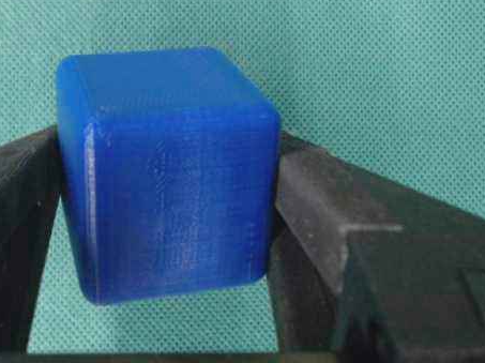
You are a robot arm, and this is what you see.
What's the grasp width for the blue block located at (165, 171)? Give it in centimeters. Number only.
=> 4.0
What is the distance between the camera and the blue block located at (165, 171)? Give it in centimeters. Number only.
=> 12.7
